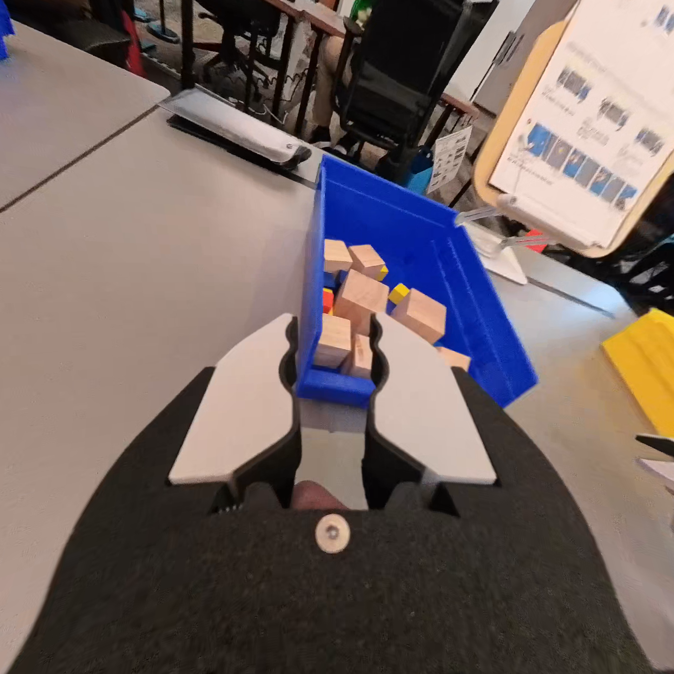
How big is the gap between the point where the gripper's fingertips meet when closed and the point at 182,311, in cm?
19.6

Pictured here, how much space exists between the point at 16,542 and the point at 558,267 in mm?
1037

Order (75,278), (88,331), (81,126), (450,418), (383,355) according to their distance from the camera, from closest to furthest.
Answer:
1. (450,418)
2. (383,355)
3. (88,331)
4. (75,278)
5. (81,126)

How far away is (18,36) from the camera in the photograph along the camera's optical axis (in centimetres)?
45.6

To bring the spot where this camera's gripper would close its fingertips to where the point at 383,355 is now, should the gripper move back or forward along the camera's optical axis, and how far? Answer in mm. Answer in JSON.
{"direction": "back", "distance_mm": 45}

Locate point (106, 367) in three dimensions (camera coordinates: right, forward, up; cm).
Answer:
(-17.9, 22.1, -2.4)

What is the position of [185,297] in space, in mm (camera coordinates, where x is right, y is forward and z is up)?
(-151, 282, 39)

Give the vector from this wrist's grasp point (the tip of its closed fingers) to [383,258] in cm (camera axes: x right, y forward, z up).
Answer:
(7.7, 31.4, 11.7)

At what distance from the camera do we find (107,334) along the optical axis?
235mm

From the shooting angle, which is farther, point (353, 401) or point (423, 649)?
point (353, 401)

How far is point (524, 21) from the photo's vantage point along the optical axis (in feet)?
15.697

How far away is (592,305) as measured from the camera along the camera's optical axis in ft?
2.320

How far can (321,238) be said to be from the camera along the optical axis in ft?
0.830

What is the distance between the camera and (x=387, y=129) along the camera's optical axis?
1.586m

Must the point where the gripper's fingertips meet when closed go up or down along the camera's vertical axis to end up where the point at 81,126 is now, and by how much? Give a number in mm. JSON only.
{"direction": "up", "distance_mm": 264}

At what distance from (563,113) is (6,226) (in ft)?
2.308

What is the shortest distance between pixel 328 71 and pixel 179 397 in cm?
229.2

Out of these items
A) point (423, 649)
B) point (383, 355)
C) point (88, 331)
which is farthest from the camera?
point (88, 331)

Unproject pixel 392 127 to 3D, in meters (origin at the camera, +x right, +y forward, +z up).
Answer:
(0.309, 1.582, 1.171)

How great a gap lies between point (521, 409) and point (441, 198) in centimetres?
283.2

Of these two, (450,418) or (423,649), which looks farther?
(450,418)

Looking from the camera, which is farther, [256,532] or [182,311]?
[182,311]

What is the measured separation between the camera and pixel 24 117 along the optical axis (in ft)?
1.119

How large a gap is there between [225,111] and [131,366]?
470 millimetres

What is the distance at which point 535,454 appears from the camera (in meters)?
0.066

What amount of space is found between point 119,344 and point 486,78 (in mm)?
7151

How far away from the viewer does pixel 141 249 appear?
0.294 metres
